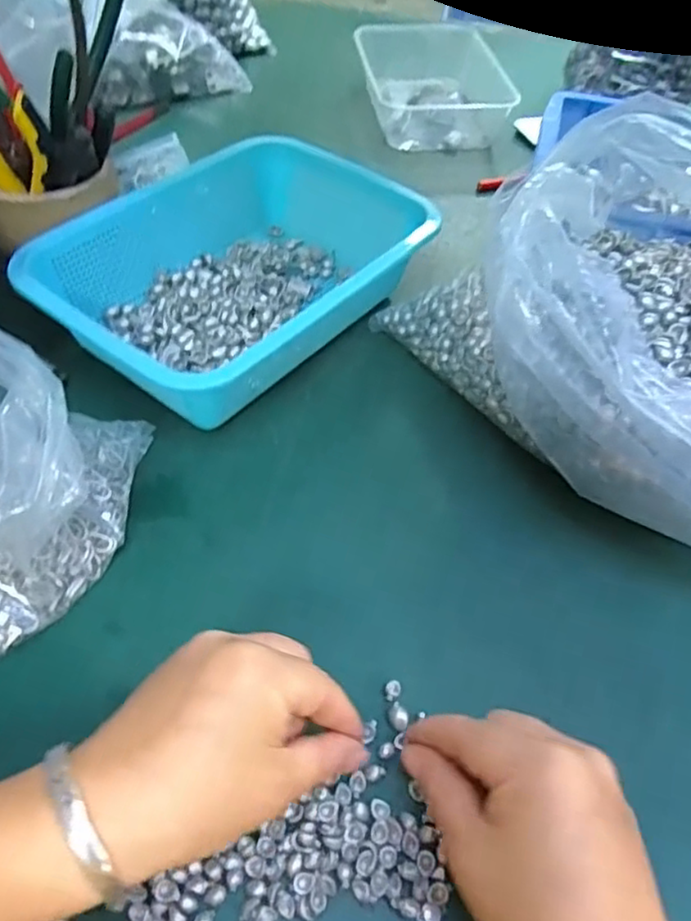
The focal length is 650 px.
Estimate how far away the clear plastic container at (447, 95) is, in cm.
73.0
